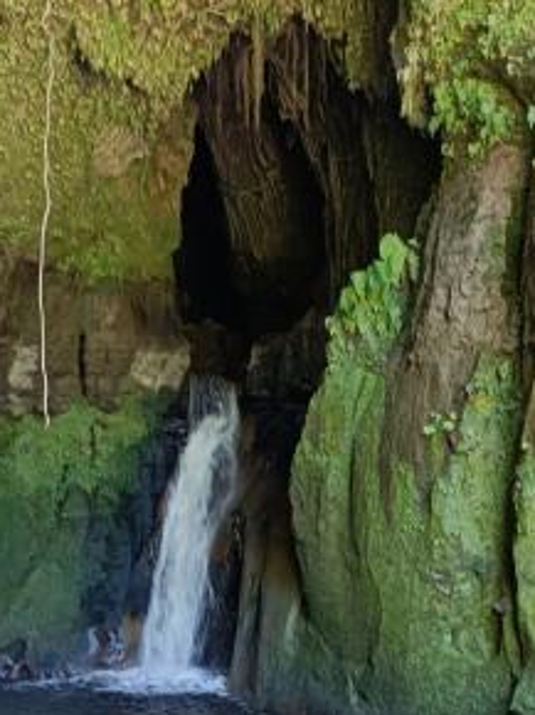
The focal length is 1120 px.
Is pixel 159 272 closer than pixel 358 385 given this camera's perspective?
No

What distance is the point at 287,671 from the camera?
9.63 meters

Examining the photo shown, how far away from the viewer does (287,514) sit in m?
11.0

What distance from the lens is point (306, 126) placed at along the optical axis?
13266 mm

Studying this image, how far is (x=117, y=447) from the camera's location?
42.0 feet

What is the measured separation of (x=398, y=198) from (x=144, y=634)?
17.5ft

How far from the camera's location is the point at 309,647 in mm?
9517

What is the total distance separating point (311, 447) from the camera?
945cm

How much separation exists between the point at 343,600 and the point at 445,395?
1.88 meters

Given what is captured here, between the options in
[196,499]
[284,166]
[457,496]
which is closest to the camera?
[457,496]

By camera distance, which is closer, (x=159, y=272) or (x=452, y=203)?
(x=452, y=203)

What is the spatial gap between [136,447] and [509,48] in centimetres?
625

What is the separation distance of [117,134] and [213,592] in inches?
198

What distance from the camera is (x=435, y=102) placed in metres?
9.46

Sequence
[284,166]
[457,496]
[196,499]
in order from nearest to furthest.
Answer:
[457,496] → [196,499] → [284,166]

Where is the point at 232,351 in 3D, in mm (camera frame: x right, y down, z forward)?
(-445, -60, 14535)

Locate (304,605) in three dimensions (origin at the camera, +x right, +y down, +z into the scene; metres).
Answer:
(0.32, 2.18, 9.68)

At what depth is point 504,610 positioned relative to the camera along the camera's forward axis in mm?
8165

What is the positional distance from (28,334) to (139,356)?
1339mm

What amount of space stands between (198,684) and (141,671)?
0.88 metres

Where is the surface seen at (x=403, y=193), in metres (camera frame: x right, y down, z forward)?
(1.35, -1.61, 11.50)

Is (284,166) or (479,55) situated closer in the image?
(479,55)

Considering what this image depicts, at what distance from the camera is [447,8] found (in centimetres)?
954
